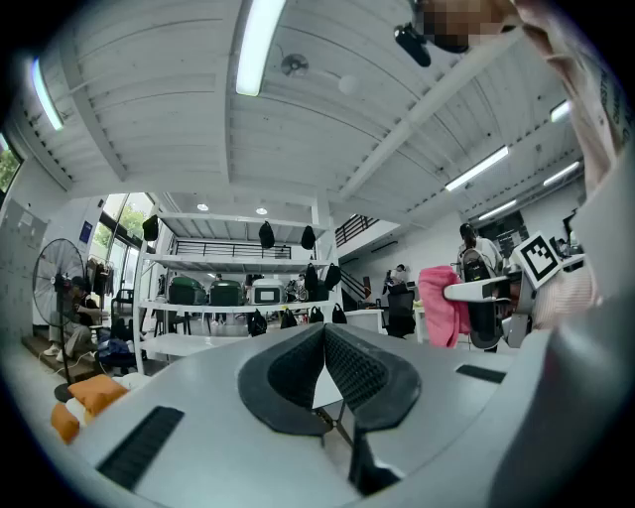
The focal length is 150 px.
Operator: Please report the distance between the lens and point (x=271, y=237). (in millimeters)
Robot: 1389 mm.
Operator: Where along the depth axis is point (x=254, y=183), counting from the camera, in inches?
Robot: 82.2 in.
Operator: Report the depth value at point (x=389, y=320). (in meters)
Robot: 2.450 m.
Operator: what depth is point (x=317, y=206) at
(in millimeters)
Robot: 2370 mm.
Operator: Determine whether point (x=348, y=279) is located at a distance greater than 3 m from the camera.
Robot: Yes.
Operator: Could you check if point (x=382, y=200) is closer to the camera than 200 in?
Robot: Yes.
